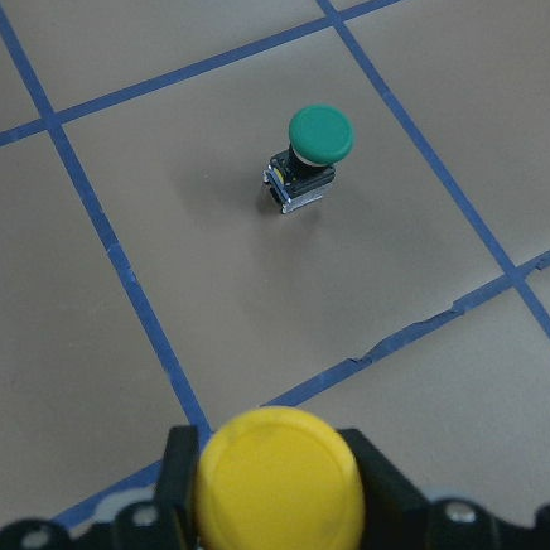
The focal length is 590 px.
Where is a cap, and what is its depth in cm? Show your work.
Position in the image: (278, 482)
Edge pixels: (197, 479), (360, 479)
Size in pixels = 360 - 197 = 163 px
Actual size ≈ 3.7 cm
Depth = focal length * actual size / size in pixels = 590 * 3.7 / 163 = 13.4 cm
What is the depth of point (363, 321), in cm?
38.4
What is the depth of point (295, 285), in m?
0.387
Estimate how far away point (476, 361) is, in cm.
38.3
